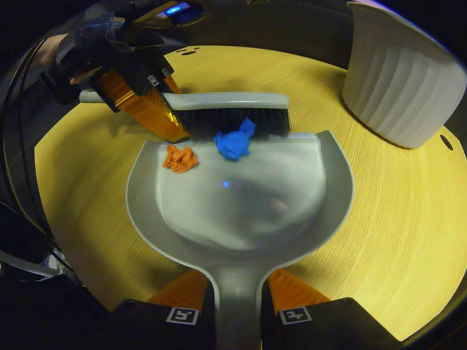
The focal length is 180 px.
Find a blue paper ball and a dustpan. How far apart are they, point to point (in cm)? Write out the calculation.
Blue paper ball: at (234, 142), depth ≈ 17.7 cm
Dustpan: at (241, 203), depth ≈ 17.2 cm
Gap in the image plane ≈ 6.9 cm
Depth gap = 17.7 − 17.2 = 0.5 cm
Total distance = √(gap in the image plane² + depth gap²) = √(6.9² + 0.5²) = 6.9 cm
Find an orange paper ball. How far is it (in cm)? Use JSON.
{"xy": [180, 158], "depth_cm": 19.1}
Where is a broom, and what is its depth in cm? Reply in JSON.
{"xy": [226, 113], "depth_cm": 17.1}
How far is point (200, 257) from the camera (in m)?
0.13
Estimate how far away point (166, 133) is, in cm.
18.3
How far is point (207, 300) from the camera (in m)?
0.08
